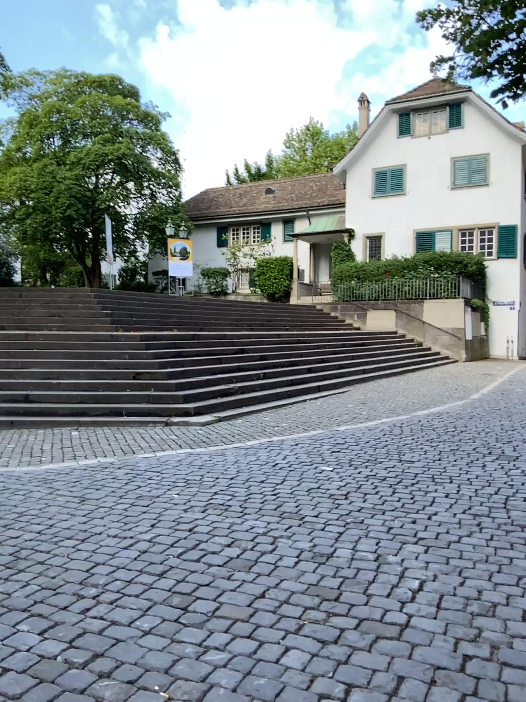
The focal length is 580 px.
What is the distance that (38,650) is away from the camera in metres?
2.55

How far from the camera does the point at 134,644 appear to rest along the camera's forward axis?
2.59 metres

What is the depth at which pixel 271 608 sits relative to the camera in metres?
2.88

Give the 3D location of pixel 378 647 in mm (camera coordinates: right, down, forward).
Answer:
(499, 1304, 2543)

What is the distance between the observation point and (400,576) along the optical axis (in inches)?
127

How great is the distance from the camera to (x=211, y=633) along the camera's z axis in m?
2.66

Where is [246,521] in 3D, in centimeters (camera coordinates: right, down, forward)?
(-13, 125, 422)

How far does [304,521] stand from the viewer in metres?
4.20

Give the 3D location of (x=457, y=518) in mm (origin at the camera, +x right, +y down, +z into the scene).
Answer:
(1371, 1199, 4117)

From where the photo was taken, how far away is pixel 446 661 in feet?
7.99

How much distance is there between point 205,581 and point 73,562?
870mm

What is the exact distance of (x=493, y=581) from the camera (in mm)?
3123

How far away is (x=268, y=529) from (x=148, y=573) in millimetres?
993

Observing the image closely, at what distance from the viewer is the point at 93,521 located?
167 inches
